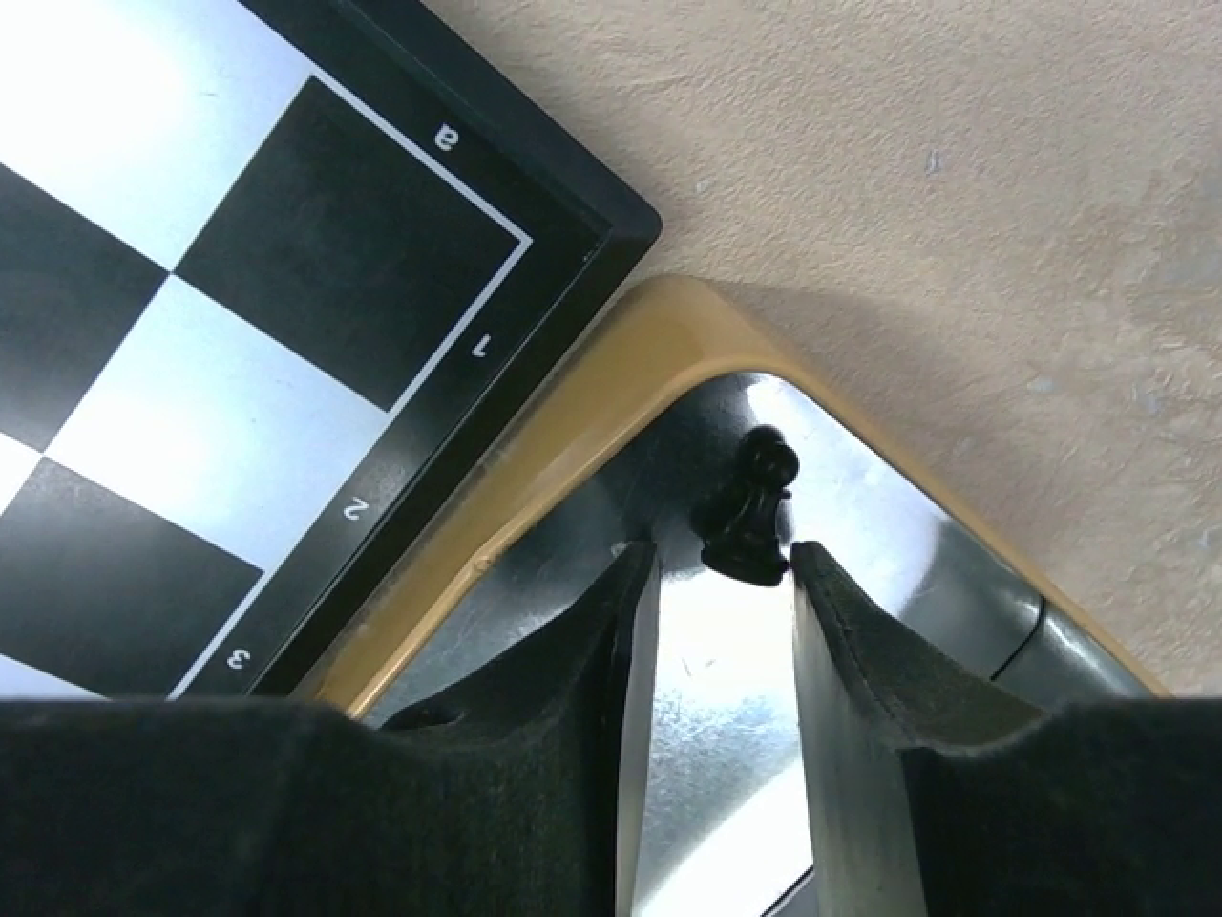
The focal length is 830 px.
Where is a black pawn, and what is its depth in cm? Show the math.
Pixel: (737, 516)
Edge pixels: (737, 579), (755, 429)
Span in the image = sqrt((755 - 737)^2 + (579 - 429)^2) = 151 px
Physical span ≈ 2.8 cm
Distance from the camera = focal length * physical span / span in the image = 830 * 2.8 / 151 = 15.4 cm
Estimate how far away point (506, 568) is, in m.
0.145
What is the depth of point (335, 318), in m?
0.112
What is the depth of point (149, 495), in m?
0.116
